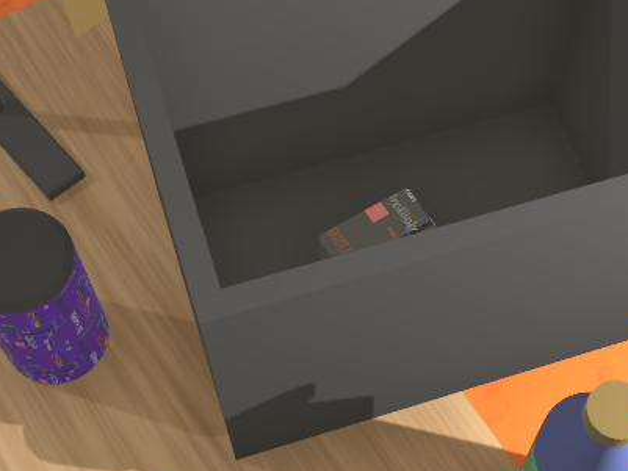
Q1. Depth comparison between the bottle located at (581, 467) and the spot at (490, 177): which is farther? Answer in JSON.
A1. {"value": "spot at (490, 177)"}

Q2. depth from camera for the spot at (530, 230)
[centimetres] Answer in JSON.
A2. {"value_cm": 57.9}

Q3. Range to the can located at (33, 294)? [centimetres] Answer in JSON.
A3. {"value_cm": 67.4}

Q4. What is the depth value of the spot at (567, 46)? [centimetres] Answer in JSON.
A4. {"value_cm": 80.6}

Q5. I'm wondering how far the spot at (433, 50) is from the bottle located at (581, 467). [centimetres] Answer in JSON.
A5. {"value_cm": 29.2}

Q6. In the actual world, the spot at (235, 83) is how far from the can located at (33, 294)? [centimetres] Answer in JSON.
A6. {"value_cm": 17.4}

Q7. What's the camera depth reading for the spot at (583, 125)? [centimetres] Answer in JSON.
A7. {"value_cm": 81.7}

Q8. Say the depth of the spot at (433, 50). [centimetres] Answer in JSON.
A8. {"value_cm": 76.4}

